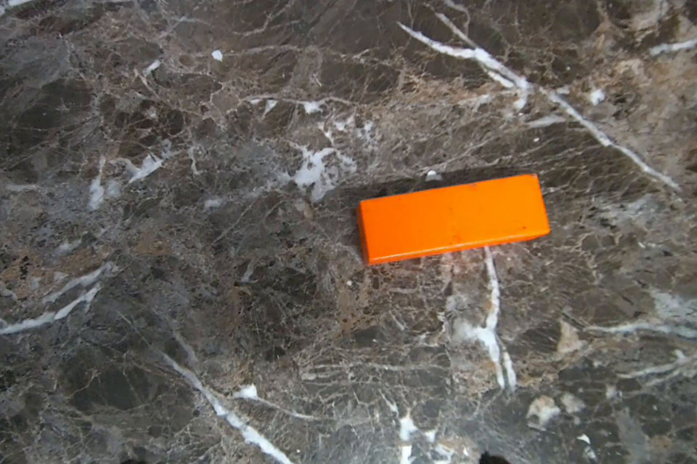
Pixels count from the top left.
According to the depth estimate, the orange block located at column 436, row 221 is 0.176 m from the camera.
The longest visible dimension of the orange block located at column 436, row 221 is 0.090 m.
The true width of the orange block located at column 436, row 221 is 0.029 m.
